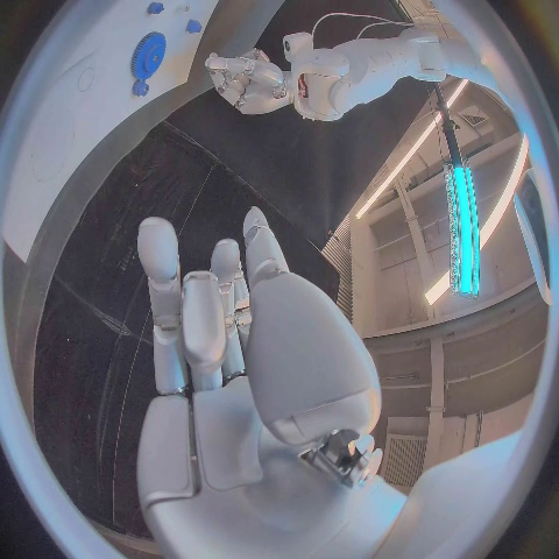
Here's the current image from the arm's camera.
* **point (273, 125) depth:** 29.4 in
* **estimated depth of point (387, 264):** 91.0 in
* **nearer of point (304, 176) and point (397, 278):** point (304, 176)
